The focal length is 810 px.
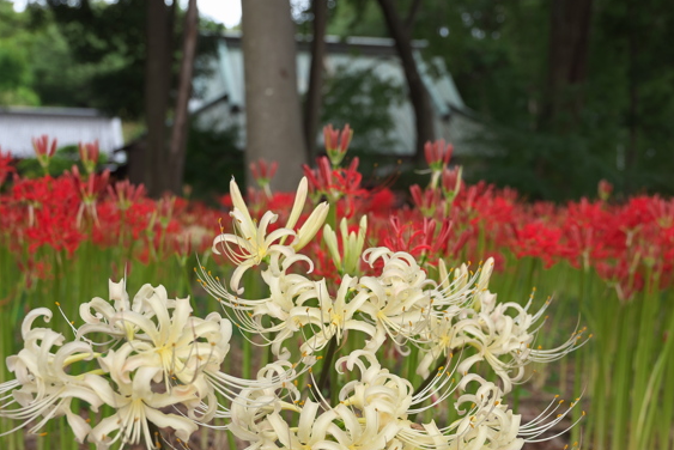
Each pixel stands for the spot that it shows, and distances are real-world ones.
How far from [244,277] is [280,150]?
2.34 m

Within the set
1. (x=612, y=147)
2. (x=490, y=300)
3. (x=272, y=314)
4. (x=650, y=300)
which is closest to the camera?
(x=272, y=314)

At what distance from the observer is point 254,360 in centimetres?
354

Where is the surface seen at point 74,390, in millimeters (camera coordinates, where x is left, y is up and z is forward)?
(331, -209, 997)

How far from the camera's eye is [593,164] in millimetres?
10111

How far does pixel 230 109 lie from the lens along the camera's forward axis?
1951 cm

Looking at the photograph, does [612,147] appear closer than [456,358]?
No

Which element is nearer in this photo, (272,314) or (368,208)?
(272,314)

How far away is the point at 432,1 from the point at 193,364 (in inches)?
938

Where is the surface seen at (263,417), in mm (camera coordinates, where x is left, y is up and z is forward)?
(101, -266, 1101)

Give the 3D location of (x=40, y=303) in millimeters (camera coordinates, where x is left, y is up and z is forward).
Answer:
(910, -240, 2439)

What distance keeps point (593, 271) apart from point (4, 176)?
2248 millimetres

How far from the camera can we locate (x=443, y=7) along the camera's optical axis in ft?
71.9

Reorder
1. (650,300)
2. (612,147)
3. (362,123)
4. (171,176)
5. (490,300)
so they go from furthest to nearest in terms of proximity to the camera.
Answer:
(362,123) > (612,147) > (171,176) > (650,300) > (490,300)

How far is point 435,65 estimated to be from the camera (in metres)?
18.8

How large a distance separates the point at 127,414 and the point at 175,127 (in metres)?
5.80

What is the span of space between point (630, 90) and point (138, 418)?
1446 cm

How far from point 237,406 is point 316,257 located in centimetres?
99

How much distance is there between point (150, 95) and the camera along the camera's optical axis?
10472 millimetres

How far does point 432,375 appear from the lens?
150 centimetres

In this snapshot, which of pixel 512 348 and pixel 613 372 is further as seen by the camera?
pixel 613 372

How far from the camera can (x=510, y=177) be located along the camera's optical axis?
9.96 metres

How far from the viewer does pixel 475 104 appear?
991 inches
